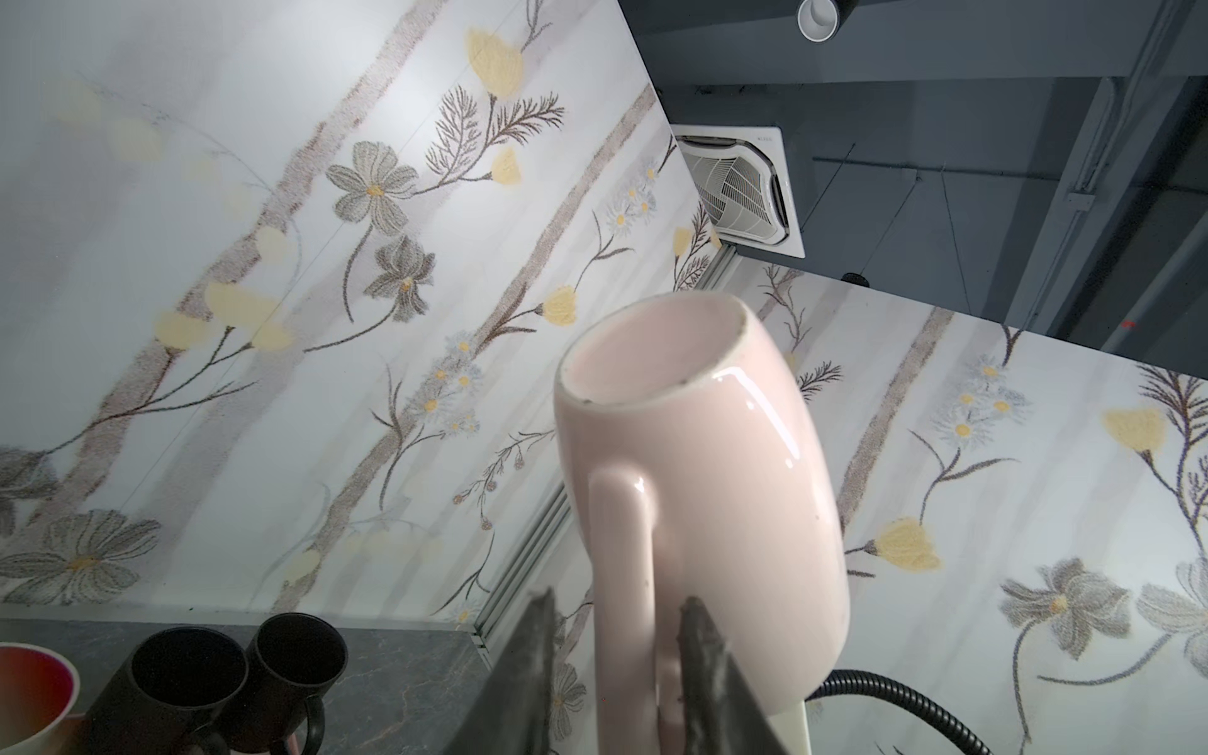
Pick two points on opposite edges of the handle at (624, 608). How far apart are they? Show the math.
Real span ≈ 1.1 cm
Endpoints: (594, 610), (654, 608)
Span in pixels = sqrt((654 - 594)^2 + (610 - 608)^2) = 60 px
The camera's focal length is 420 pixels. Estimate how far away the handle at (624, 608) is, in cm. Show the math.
Depth = focal length * real span / span in pixels = 420 * 1.1 / 60 = 7.7 cm
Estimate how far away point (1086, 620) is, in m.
0.509
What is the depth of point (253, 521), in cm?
53.6
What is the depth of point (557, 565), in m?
0.870
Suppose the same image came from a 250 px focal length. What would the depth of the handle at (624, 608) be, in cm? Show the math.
Depth = focal length * real span / span in pixels = 250 * 1.1 / 60 = 4.6 cm
